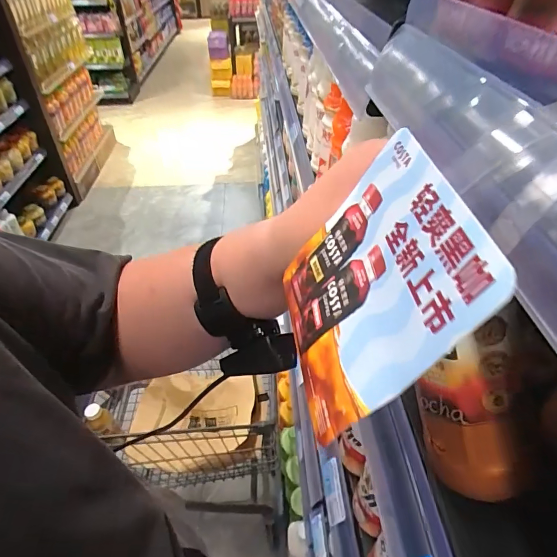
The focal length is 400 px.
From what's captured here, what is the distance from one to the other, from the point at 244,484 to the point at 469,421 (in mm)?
1462

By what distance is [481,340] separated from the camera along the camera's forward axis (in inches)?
7.71

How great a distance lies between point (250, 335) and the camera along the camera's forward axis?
0.33m

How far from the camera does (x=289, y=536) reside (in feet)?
3.43

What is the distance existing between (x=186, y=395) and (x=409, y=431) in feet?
3.34

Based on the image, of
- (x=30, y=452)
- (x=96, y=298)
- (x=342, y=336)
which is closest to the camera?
(x=342, y=336)

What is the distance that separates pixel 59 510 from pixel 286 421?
1131 mm

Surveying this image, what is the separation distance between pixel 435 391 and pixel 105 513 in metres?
0.24

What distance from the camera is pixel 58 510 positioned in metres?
0.24

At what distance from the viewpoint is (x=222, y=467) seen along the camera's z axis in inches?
39.61

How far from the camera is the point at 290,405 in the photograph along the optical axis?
52.67 inches

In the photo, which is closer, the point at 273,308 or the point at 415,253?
the point at 415,253

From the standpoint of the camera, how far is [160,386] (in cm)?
119.6

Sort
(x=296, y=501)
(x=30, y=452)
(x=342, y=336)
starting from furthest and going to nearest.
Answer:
(x=296, y=501), (x=30, y=452), (x=342, y=336)

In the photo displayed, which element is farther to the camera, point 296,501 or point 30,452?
point 296,501

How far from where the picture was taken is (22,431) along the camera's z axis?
24.5 cm

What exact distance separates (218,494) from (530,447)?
4.661 ft

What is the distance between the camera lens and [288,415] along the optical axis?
132.7 centimetres

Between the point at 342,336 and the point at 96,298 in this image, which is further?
the point at 96,298

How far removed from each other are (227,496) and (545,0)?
1631 mm

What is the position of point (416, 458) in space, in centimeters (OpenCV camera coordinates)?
(8.8, 11.4, 25.3)

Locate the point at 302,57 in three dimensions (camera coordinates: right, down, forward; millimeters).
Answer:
(49, -456, 826)

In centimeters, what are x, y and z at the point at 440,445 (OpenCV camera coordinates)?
(9.4, 9.6, 23.2)
